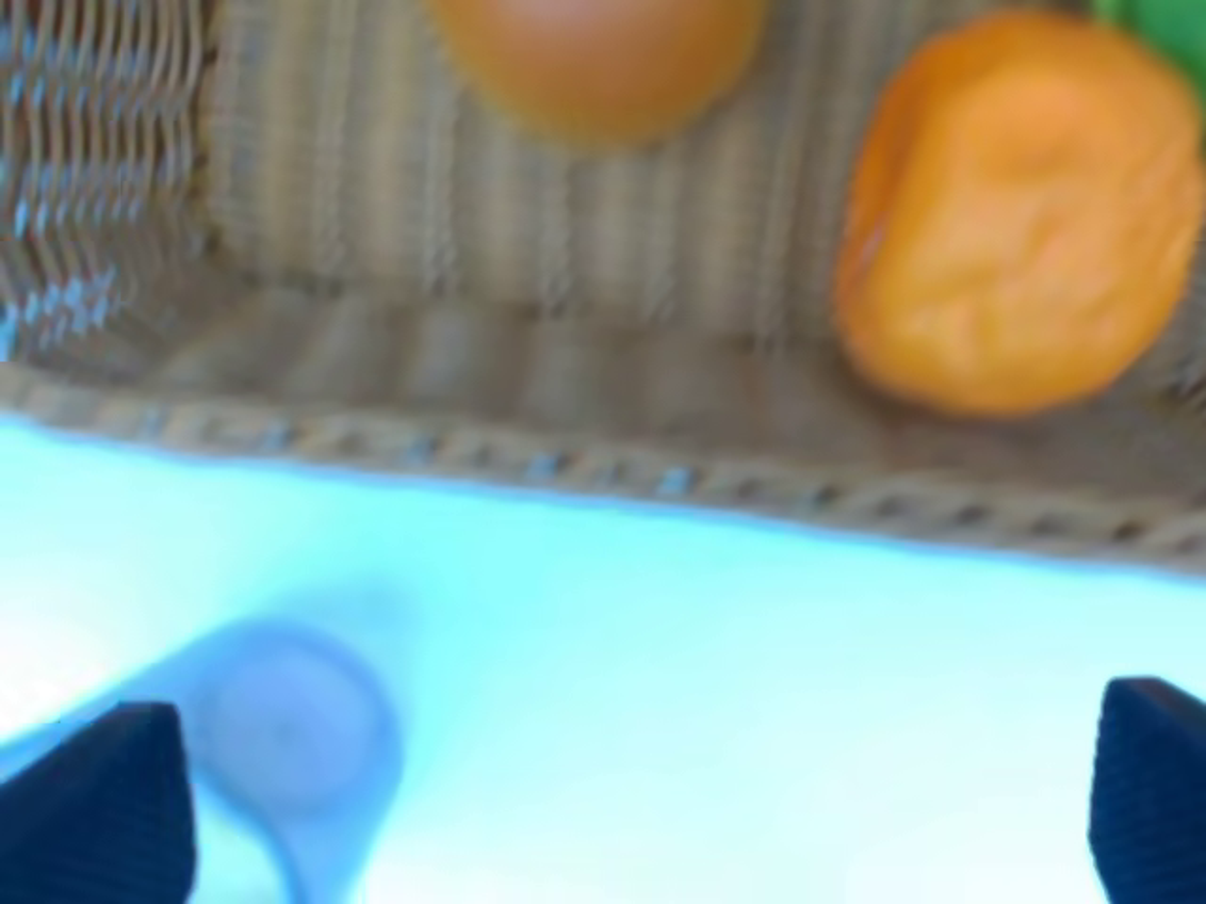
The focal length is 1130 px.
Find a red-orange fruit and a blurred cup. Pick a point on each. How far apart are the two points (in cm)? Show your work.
Red-orange fruit: pixel (594, 57), depth ≈ 20.1 cm
Blurred cup: pixel (285, 737), depth ≈ 27.6 cm
Gap in the image plane ≈ 15.7 cm
Depth gap = 27.6 - 20.1 = 7.5 cm
Total distance = √(gap in the image plane² + depth gap²) = √(15.7² + 7.5²) = 17.4 cm
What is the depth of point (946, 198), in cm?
18.8
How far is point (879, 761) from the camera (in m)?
0.278
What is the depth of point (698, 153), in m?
0.245
